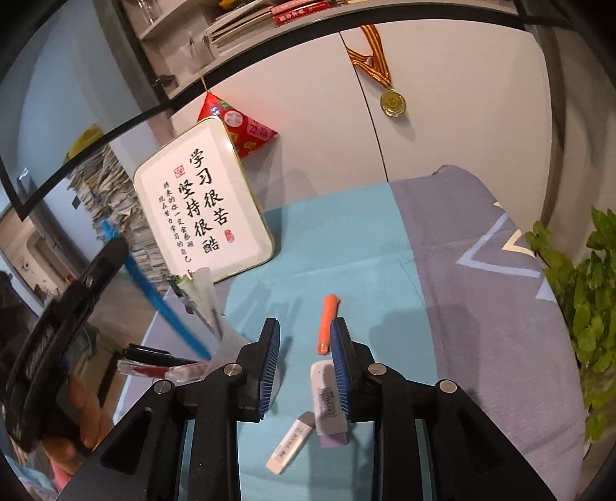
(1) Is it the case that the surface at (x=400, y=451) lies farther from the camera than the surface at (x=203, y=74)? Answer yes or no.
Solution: no
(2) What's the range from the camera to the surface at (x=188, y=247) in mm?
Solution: 345 millimeters
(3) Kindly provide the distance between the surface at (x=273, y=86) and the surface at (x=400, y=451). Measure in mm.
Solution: 612 millimeters
